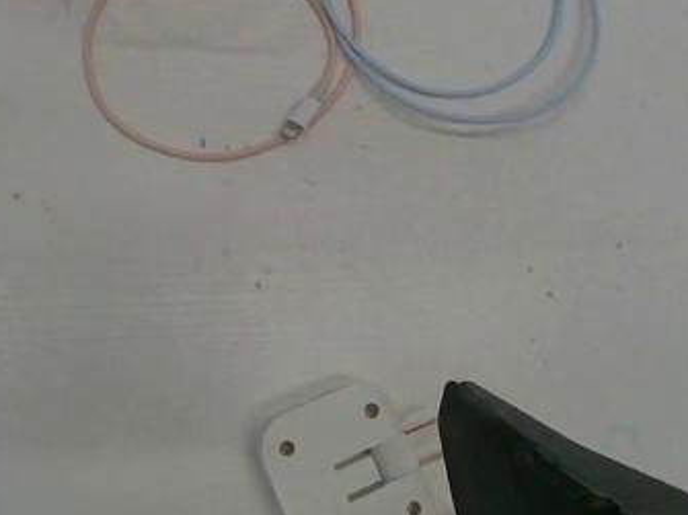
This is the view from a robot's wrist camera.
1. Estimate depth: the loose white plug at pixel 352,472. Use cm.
around 30.0 centimetres
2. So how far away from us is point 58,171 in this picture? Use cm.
around 30.8 centimetres
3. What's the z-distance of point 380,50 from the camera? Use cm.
around 35.6 centimetres
